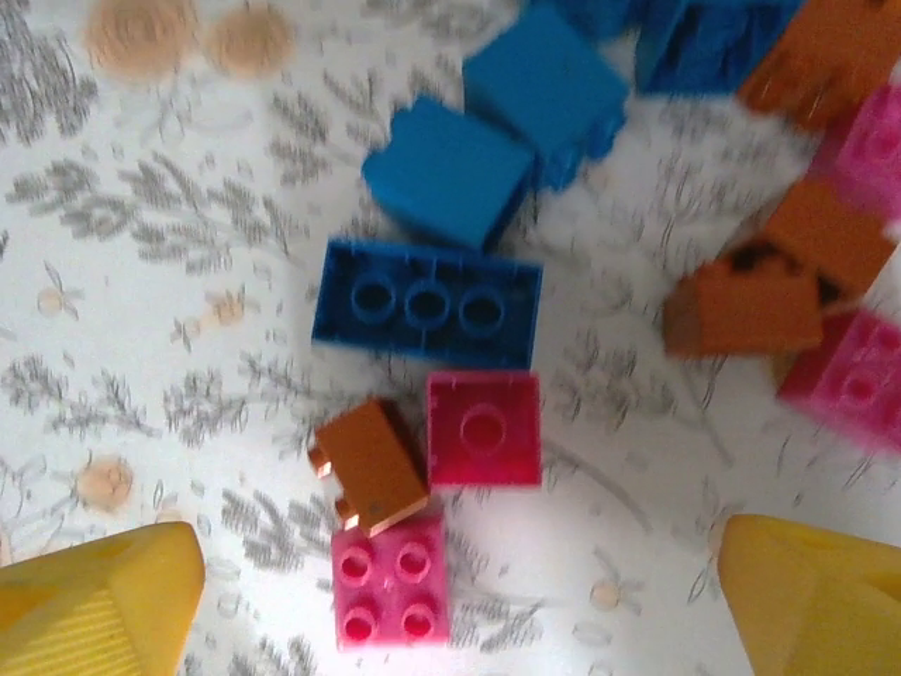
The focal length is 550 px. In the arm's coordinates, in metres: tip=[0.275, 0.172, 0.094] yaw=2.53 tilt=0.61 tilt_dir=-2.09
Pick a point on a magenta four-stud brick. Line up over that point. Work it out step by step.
Magenta four-stud brick: pixel (392, 585)
Spot straight below the gripper: (474, 494)
Gap right in the image ≈ -0.023 m
Gap up in the image ≈ -0.022 m
Image right, in the arm's axes = (cos(yaw), sin(yaw)) = (cos(2.53), sin(2.53)) = (-0.819, 0.574)
Image up, in the arm's axes = (-sin(yaw), cos(yaw)) = (-0.574, -0.819)
Move = gap right × image right + gap up × image up = -0.023 × (-0.819, 0.574) + (-0.022) × (-0.574, -0.819) = (0.031, 0.005) m
Target = tip + move = (0.275, 0.172) + (0.031, 0.005) = (0.306, 0.177) m
Length of the move = √(0.031² + 0.005²) = 0.031 m
Lined up to begin with (within 0.02 m)? 0.031 ≥ 0.02, so no
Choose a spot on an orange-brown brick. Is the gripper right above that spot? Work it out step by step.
Orange-brown brick: pixel (369, 462)
Spot straight below the gripper: (474, 494)
Gap right in the image ≈ -0.027 m
Gap up in the image ≈ 0.012 m
Image right, in the arm's axes = (cos(yaw), sin(yaw)) = (cos(2.53), sin(2.53)) = (-0.819, 0.574)
Image up, in the arm's axes = (-sin(yaw), cos(yaw)) = (-0.574, -0.819)
Move = gap right × image right + gap up × image up = -0.027 × (-0.819, 0.574) + 0.012 × (-0.574, -0.819) = (0.015, -0.025) m
Target = tip + move = (0.275, 0.172) + (0.015, -0.025) = (0.290, 0.147) m
Length of the move = √(0.015² + (-0.025)²) = 0.029 m
Lined up (within 0.02 m)? 0.029 ≥ 0.02, so no
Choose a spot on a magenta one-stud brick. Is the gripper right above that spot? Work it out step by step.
Magenta one-stud brick: pixel (483, 427)
Spot straight below the gripper: (474, 494)
Gap right in the image ≈ 0.004 m
Gap up in the image ≈ 0.021 m
Image right, in the arm's axes = (cos(yaw), sin(yaw)) = (cos(2.53), sin(2.53)) = (-0.819, 0.574)
Image up, in the arm's axes = (-sin(yaw), cos(yaw)) = (-0.574, -0.819)
Move = gap right × image right + gap up × image up = 0.004 × (-0.819, 0.574) + 0.021 × (-0.574, -0.819) = (-0.015, -0.015) m
Target = tip + move = (0.275, 0.172) + (-0.015, -0.015) = (0.260, 0.157) m
Length of the move = √((-0.015)² + (-0.015)²) = 0.021 m
Lined up (within 0.02 m)? 0.021 ≥ 0.02, so no
